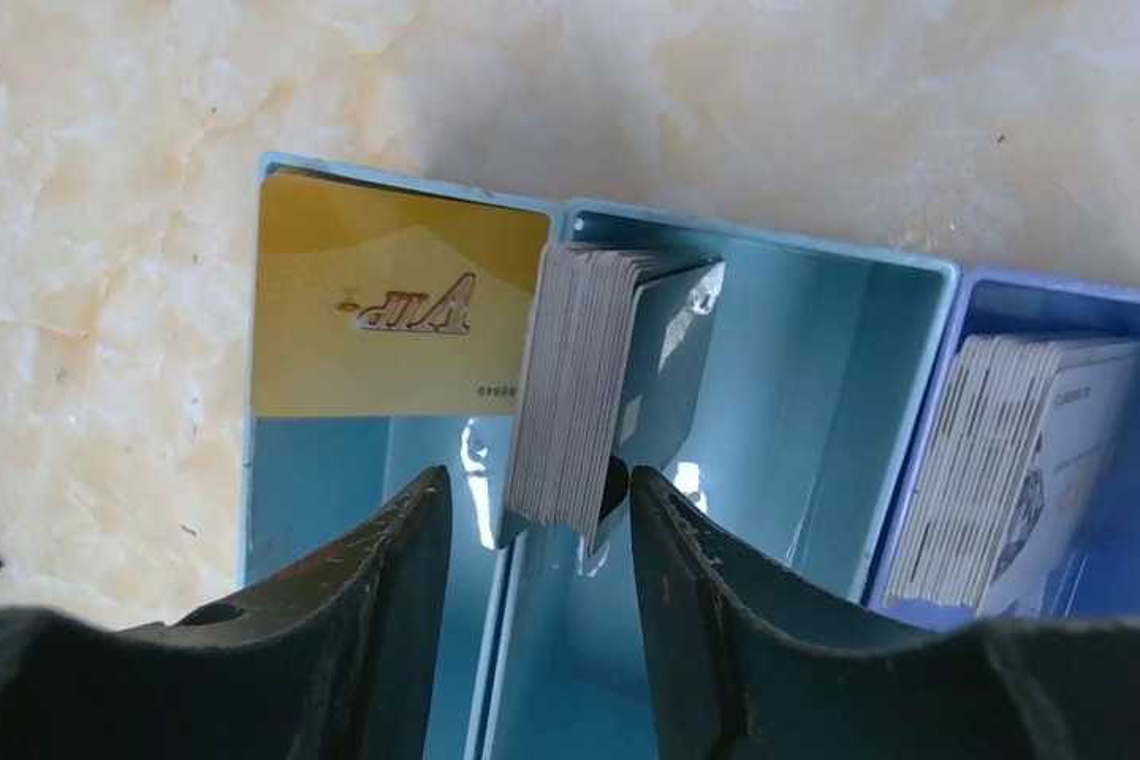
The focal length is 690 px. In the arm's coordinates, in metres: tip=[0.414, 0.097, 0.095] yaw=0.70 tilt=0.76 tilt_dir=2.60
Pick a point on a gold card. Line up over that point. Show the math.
Gold card: pixel (393, 268)
Where the gripper would land: (541, 479)
Error right in the image ≈ -0.039 m
Error up in the image ≈ 0.045 m
Image right, in the arm's axes = (cos(yaw), sin(yaw)) = (cos(0.70), sin(0.70)) = (0.765, 0.644)
Image up, in the arm's axes = (-sin(yaw), cos(yaw)) = (-0.644, 0.765)
Move = error right × image right + error up × image up = -0.039 × (0.765, 0.644) + 0.045 × (-0.644, 0.765) = (-0.059, 0.009) m
Goal = tip + move = (0.414, 0.097) + (-0.059, 0.009) = (0.355, 0.106) m
Length of the move = √((-0.059)² + 0.009²) = 0.060 m
Lined up already (within 0.02 m)? 0.060 ≥ 0.02, so no
